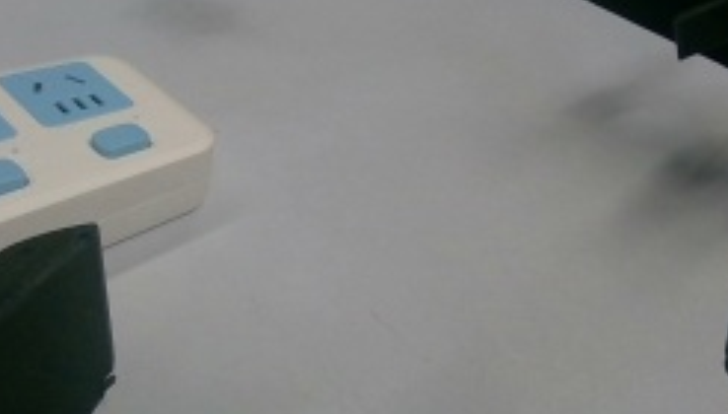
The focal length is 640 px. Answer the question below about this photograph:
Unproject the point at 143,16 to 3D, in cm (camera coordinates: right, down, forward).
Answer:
(-11.8, -10.2, 34.0)

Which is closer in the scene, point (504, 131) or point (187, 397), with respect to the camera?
point (187, 397)

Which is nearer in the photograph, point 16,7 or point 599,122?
point 16,7

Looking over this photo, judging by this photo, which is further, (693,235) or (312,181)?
(693,235)

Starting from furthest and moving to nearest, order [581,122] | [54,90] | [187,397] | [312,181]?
1. [581,122]
2. [312,181]
3. [54,90]
4. [187,397]

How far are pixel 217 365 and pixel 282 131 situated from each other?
132 millimetres

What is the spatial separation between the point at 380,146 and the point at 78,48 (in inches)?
5.85

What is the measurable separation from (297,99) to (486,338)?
6.06 inches

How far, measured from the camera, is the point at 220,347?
0.637 ft

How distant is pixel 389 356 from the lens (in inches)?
8.26

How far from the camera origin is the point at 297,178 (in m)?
0.27

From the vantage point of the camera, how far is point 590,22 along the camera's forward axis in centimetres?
54.4

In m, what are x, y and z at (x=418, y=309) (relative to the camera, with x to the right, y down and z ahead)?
(0.019, 0.036, 0.230)

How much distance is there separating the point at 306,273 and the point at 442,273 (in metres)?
0.06

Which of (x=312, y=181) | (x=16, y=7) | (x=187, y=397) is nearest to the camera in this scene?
(x=187, y=397)

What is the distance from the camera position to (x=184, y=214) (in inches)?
9.15

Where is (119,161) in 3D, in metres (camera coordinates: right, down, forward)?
(-0.077, -0.015, 0.202)

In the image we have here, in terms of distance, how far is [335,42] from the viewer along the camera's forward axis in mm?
377

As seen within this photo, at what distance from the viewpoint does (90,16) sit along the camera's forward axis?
324 mm

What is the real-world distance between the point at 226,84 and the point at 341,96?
0.06 metres

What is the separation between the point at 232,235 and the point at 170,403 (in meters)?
0.07

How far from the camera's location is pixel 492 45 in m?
0.44

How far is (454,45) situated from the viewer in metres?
0.42
